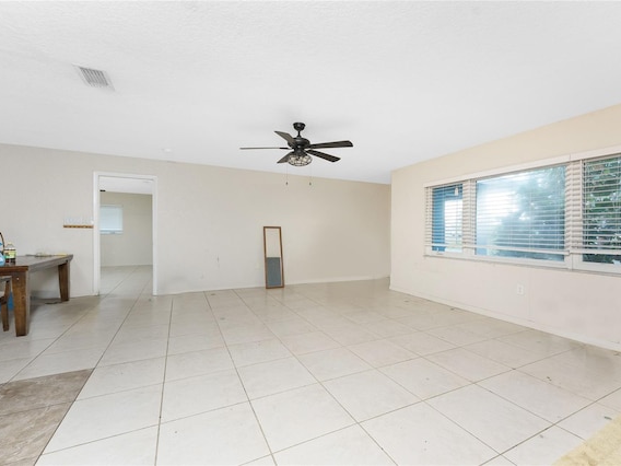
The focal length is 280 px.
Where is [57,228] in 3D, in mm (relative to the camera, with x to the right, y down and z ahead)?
(-4130, -80, 4812)

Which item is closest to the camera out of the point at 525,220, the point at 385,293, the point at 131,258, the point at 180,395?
the point at 180,395

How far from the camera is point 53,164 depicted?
4.78 metres

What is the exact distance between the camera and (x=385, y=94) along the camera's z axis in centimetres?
267

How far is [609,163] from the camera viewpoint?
2714mm

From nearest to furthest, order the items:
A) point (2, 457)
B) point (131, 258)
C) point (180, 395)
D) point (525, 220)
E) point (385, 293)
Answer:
1. point (2, 457)
2. point (180, 395)
3. point (525, 220)
4. point (385, 293)
5. point (131, 258)

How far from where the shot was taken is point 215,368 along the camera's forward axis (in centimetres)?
242

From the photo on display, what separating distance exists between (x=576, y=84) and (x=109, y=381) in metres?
4.61

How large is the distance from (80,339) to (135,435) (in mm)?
2062

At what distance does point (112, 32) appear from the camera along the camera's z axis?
1938 millimetres

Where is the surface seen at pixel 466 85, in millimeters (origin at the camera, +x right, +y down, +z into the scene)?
(1422, -1332, 2448)

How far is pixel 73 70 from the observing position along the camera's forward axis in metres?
2.43

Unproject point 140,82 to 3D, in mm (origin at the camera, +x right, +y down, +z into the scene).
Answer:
(-1511, -1348, 2587)

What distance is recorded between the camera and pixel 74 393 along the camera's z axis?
2090 millimetres

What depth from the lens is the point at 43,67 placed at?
7.84 feet

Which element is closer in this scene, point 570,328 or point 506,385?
point 506,385

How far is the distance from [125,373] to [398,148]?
4.25 metres

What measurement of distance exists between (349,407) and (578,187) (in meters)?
3.34

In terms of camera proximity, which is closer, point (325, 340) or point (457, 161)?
point (325, 340)

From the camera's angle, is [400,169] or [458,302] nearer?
[458,302]

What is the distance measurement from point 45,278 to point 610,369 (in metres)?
7.38

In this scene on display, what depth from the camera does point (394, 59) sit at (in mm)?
2113

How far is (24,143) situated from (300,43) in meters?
5.07
